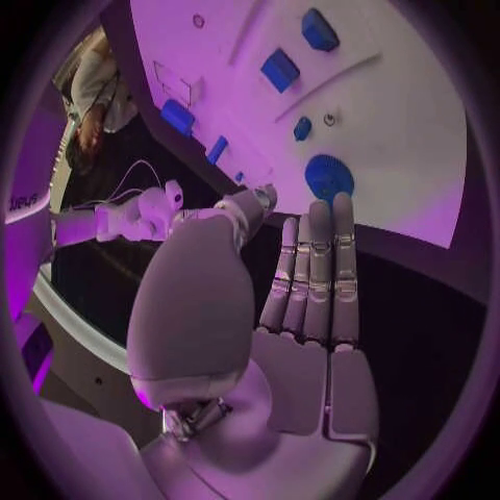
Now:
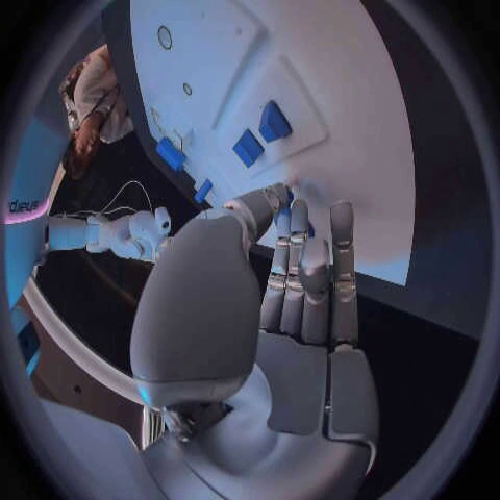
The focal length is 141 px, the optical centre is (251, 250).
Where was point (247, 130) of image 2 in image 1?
[278, 50]
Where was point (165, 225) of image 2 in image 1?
[177, 198]
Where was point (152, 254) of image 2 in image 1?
[165, 231]
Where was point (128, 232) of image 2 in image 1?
[138, 213]
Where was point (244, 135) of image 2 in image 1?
[274, 56]
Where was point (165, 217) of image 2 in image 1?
[176, 190]
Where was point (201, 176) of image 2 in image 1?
[213, 136]
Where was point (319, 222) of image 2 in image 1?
[361, 169]
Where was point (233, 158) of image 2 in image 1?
[255, 97]
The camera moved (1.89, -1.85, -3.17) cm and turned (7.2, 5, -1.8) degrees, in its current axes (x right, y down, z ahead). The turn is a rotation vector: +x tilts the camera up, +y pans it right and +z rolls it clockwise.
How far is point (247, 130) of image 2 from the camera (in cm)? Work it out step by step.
Match in image 1: (278, 50)
Lens distortion: too large to triangulate
Depth: about 10.3 cm
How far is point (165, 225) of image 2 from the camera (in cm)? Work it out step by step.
Match in image 1: (177, 198)
Lens distortion: too large to triangulate
Depth: about 33.0 cm
